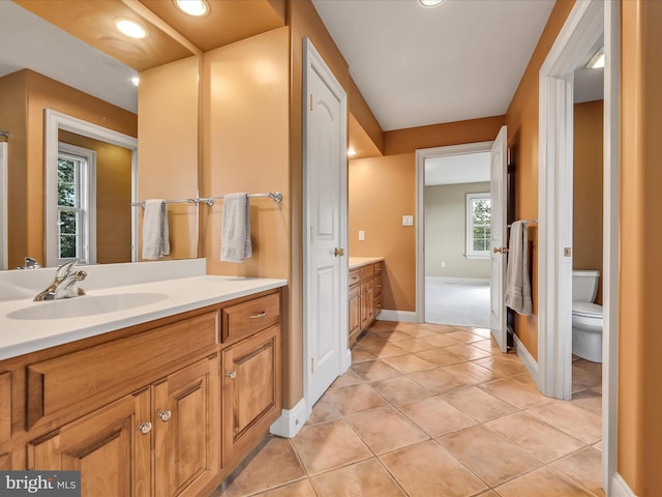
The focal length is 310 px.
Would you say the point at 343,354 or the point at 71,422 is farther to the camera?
the point at 343,354

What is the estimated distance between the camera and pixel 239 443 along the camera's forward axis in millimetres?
1249

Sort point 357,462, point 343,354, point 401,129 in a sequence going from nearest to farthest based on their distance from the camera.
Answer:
point 357,462
point 343,354
point 401,129

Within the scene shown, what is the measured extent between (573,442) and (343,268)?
61.7 inches

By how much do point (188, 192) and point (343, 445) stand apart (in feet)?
5.16

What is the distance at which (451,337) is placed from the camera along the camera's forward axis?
127 inches

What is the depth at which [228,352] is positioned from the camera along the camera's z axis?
3.93 ft

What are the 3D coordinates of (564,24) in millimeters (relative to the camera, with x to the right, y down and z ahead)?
(1260, -1210, 1661)

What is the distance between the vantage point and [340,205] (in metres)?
2.26

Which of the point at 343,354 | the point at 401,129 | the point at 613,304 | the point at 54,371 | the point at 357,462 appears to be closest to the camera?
the point at 54,371

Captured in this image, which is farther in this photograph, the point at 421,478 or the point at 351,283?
the point at 351,283

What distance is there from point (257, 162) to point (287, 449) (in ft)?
4.72

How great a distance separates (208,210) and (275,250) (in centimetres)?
50

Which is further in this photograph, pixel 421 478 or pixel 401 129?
pixel 401 129

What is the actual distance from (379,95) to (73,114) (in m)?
2.46

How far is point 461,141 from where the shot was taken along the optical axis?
354cm

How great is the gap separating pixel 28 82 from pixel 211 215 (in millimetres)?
875

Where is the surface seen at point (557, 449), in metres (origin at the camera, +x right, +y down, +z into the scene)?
(1.08, 0.96, 1.47)

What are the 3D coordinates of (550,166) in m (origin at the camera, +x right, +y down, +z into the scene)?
(1.38, -0.52, 1.93)

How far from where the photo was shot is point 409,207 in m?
3.77

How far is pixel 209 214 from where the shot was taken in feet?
5.81

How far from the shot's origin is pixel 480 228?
24.4 ft

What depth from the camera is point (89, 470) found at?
741mm
